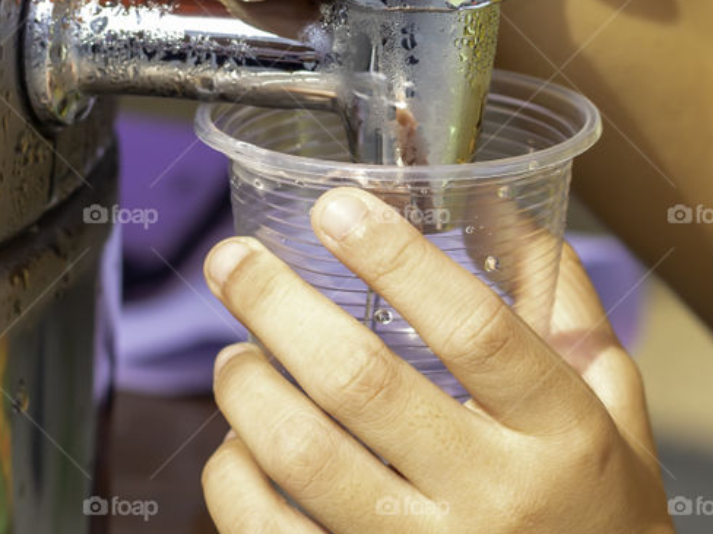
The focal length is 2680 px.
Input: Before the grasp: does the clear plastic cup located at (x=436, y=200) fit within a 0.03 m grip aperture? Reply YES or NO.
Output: NO.
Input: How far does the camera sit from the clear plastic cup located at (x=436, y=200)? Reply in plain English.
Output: The depth of the clear plastic cup located at (x=436, y=200) is 478 mm.
